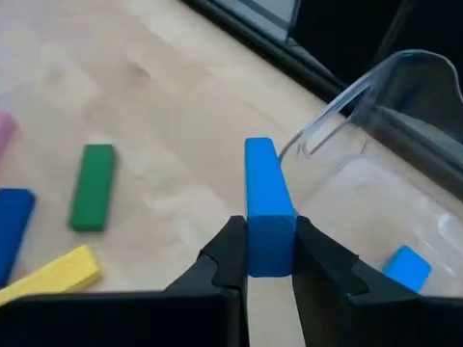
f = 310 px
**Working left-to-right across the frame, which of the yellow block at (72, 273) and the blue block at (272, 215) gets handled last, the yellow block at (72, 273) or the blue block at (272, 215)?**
The blue block

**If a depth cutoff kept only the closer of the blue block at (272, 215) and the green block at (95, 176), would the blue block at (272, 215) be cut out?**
No

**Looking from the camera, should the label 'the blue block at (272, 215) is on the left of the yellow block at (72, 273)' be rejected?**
Yes

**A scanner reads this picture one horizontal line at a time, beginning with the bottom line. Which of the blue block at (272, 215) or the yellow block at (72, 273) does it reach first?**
The yellow block

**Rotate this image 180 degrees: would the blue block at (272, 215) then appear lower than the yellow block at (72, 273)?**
Yes

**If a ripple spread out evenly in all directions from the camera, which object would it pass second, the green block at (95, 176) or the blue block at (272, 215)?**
The green block

